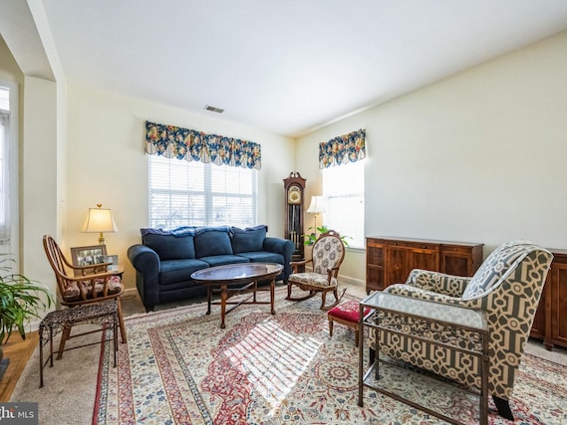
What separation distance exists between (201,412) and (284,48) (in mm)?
3065

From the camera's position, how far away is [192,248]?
3.91m

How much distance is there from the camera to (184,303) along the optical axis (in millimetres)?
3310

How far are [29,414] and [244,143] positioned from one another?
4.16 metres

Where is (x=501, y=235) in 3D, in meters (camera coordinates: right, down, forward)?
(2.36, 0.25, 2.70)

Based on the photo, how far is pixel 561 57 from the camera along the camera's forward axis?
2.33 m

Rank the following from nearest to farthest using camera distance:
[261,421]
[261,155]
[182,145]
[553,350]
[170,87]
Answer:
[261,421]
[553,350]
[170,87]
[182,145]
[261,155]

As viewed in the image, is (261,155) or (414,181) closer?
(414,181)

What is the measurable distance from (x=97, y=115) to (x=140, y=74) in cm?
102

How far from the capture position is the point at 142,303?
3162 mm

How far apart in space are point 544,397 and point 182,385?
7.56 feet

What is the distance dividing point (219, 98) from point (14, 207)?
8.67ft

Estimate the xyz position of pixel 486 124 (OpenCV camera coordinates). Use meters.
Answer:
(2.27, -0.98, 2.80)

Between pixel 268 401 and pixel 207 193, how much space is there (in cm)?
356

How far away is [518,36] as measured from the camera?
7.76ft

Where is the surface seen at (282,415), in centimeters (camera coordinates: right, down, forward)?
(0, 116, 145)

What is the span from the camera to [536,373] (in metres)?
1.80

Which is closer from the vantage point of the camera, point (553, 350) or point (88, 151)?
point (553, 350)

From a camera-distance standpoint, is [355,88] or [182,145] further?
[182,145]

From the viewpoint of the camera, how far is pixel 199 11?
2130 millimetres

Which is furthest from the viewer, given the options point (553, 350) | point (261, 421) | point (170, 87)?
point (170, 87)

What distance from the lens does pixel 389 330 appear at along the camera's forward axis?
55.7 inches

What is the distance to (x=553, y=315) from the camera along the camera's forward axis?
82.8 inches
